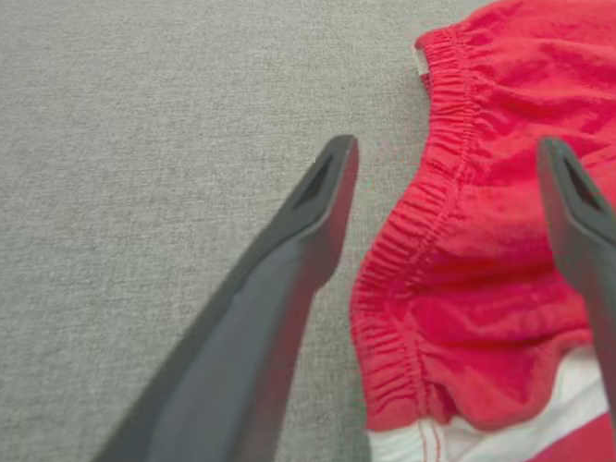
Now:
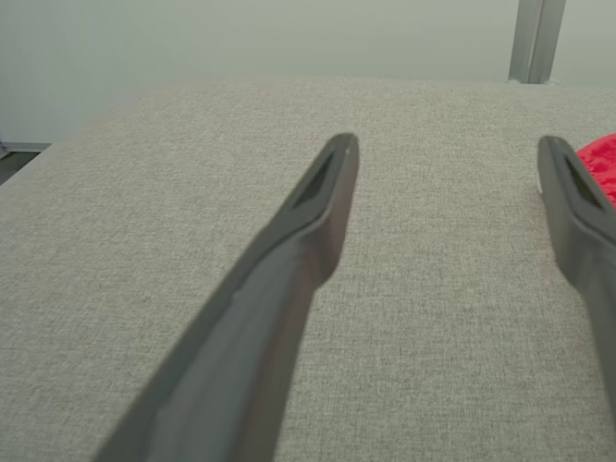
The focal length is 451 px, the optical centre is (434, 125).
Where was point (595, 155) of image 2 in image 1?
[476, 26]
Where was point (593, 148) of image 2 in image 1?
[475, 18]
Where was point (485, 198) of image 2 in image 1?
[348, 86]
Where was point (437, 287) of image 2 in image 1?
[271, 203]
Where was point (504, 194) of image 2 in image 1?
[374, 80]
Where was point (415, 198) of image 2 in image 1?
[254, 90]
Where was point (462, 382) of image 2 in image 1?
hidden
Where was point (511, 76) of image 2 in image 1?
out of view
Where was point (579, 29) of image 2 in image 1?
out of view
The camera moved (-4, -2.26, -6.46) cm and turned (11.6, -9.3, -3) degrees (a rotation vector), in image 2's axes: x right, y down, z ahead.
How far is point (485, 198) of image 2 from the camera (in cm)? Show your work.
Same point in image 1: (348, 86)
Lens distortion: small
Corrected for the turn = (348, 86) rotated by (-11.6, 9.3, 3) degrees = (422, 175)
Disparity in x = 422 − 485 = -63 px
Pixels from centre = 422 − 434 = -12 px
Depth = (focal length × move right − pixels from centre × move ahead) / disparity = (451 × (-4) − (-12) × (-6.46)) / (-63) = (-1804 − 77.52) / (-63) = -1881.52 / (-63) = 29.9 cm
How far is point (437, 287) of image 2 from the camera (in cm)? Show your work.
Same point in image 1: (271, 203)
Lens distortion: small
Corrected for the turn = (271, 203) rotated by (-11.6, 9.3, 3) degrees = (337, 289)
Disparity in x = 337 − 437 = -100 px
Pixels from centre = 337 − 434 = -97 px
Depth = (focal length × move right − pixels from centre × move ahead) / disparity = (451 × (-4) − (-97) × (-6.46)) / (-100) = (-1804 − 626.62) / (-100) = -2430.62 / (-100) = 24.3 cm
